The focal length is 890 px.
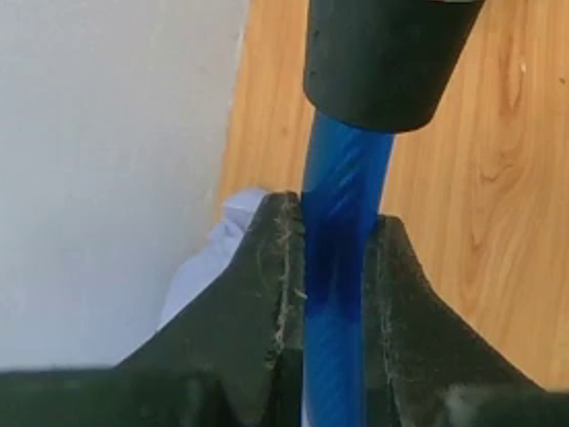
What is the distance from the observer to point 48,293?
0.729 meters

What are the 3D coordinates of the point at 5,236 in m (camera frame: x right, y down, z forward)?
(-0.215, 0.016, 0.710)

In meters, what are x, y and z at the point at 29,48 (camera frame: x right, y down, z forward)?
(-0.203, -0.133, 0.716)

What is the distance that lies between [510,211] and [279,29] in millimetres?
329

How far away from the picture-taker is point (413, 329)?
0.095 m

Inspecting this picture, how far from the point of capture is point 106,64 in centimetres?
75.1

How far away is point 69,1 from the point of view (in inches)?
28.79

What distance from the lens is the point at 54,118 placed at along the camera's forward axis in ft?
2.386

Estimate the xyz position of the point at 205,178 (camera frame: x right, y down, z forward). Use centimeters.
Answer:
(-7.0, -3.3, 80.3)

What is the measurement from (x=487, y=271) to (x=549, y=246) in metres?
0.047

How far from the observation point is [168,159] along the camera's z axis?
78.4 centimetres

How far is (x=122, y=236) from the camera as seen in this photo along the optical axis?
2.503 ft

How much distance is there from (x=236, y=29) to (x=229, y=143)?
107mm

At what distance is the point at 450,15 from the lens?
0.109 metres

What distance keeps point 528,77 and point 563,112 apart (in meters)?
0.037

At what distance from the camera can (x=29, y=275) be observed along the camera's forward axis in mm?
722

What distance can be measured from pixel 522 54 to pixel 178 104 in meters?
0.357

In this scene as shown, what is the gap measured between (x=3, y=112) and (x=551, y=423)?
0.714 m
